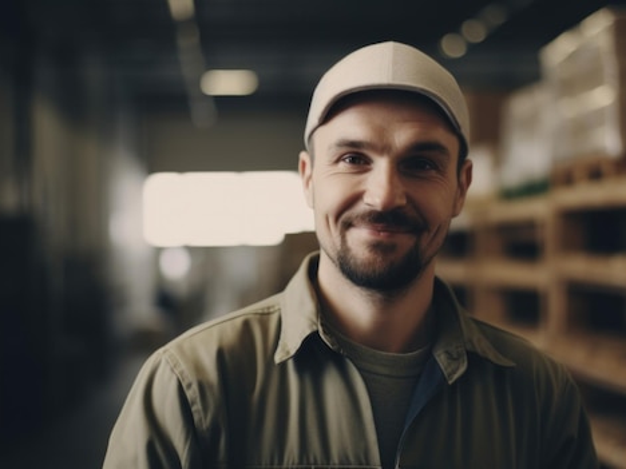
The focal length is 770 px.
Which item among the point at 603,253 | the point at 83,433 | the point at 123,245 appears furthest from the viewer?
the point at 123,245

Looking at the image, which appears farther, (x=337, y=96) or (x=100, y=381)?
(x=100, y=381)

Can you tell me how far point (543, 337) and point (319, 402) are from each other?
348cm

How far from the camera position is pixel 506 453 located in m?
2.03

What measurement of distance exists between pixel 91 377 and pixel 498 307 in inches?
295

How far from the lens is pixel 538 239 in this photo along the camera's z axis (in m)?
5.99

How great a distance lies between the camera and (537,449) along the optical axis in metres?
2.14

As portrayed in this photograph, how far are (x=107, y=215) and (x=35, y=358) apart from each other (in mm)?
5787

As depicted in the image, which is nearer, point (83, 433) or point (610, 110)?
point (610, 110)

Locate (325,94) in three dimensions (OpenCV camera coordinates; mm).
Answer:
(34, -373, 2054)

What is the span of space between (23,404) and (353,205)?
798 cm

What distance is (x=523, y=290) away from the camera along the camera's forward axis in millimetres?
6478

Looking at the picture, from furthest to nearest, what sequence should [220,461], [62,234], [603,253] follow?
[62,234]
[603,253]
[220,461]

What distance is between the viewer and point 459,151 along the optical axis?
2.17 metres

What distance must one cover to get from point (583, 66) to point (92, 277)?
34.4 ft

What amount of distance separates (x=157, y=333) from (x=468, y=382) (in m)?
13.0

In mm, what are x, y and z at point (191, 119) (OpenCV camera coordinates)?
(-3341, -3183, 21578)

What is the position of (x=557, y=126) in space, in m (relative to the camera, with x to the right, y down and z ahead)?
(1.53, -0.68, 4.77)

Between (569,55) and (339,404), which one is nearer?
(339,404)

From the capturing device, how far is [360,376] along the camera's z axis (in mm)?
1985

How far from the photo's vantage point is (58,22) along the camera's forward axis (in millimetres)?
11458

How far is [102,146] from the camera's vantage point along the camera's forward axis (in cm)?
1465

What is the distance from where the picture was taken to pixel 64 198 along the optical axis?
12280 millimetres
